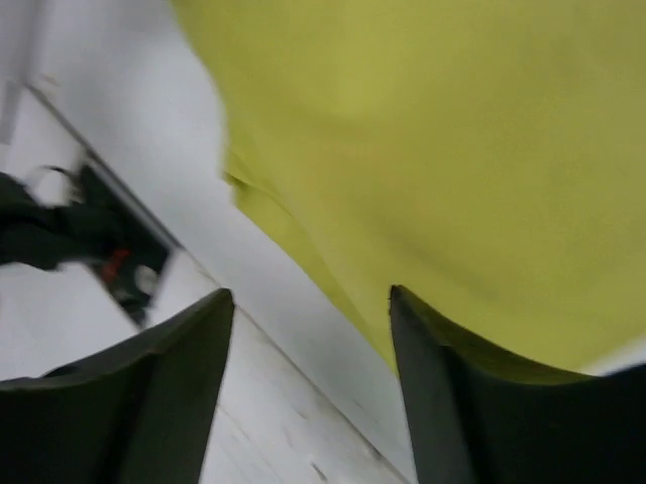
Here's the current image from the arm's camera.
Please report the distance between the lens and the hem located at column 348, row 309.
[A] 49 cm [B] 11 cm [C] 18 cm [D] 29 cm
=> D
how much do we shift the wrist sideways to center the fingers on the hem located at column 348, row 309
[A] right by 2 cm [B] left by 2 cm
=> A
